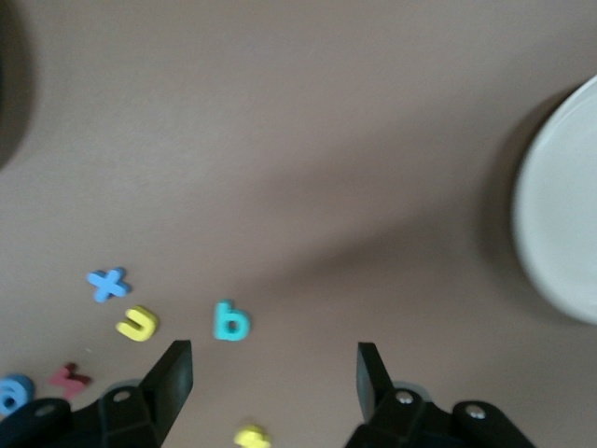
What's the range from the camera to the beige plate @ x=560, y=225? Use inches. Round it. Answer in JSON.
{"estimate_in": 11}
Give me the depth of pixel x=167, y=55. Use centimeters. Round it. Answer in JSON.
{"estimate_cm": 25}
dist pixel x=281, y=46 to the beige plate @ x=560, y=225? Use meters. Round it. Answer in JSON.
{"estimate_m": 0.25}
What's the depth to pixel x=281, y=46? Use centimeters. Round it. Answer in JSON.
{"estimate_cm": 25}
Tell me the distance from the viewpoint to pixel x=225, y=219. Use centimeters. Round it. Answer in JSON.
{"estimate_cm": 28}
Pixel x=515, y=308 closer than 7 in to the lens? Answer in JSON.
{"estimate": false}
